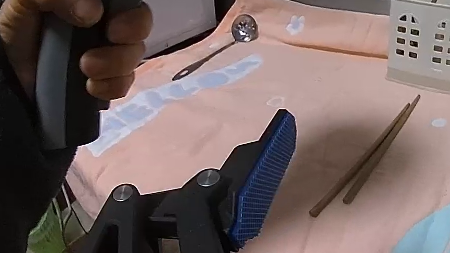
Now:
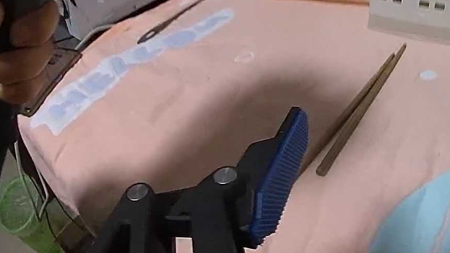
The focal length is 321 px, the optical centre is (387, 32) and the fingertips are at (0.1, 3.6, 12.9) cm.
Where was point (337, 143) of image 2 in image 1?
[360, 178]
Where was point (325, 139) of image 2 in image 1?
[350, 174]
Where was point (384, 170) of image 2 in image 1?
[400, 200]
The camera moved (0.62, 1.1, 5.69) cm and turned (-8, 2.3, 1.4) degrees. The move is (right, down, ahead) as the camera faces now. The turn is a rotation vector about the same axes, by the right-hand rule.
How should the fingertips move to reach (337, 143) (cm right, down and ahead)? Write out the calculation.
Match in image 1: (360, 178)
Lens distortion: significant, but it mostly cancels in the depth
With the camera's turn undone = (360, 178) rotated by (8, -2.3, -1.4) degrees = (352, 128)
Shift in x = 352 − 337 = 15 px
Pixels from centre = 352 − 387 = -35 px
Depth = (focal length × move right − pixels from centre × move ahead) ÷ shift = (321 × 0.62 − (-35) × 5.69) ÷ 15 = (199.02 − (-199.15)) ÷ 15 = 398.17 ÷ 15 = 26.5 cm
Right of the camera ≈ -4.4 cm
Down from the camera ≈ 9.7 cm
Offset = (right, down, depth) − fingertips = (-4.4, 9.7, 26.5) − (0.1, 3.6, 12.9) = (-4.5, 6.1, 13.6) cm
Would closing now pinch that exact spot? no
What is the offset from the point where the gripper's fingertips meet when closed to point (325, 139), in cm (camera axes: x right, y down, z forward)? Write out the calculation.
Match in image 1: (350, 174)
Lens distortion: significant, but it mostly cancels in the depth
With the camera's turn undone = (350, 174) rotated by (8, -2.3, -1.4) degrees = (342, 125)
Shift in x = 342 − 325 = 17 px
Pixels from centre = 342 − 387 = -45 px
Depth = (focal length × move right − pixels from centre × move ahead) ÷ shift = (321 × 0.62 − (-45) × 5.69) ÷ 17 = (199.02 − (-256.05)) ÷ 17 = 455.07 ÷ 17 = 26.8 cm
Right of the camera ≈ -5.5 cm
Down from the camera ≈ 9.4 cm
Offset = (right, down, depth) − fingertips = (-5.5, 9.4, 26.8) − (0.1, 3.6, 12.9) = (-5.6, 5.8, 13.9) cm
Would closing now pinch that exact spot? no
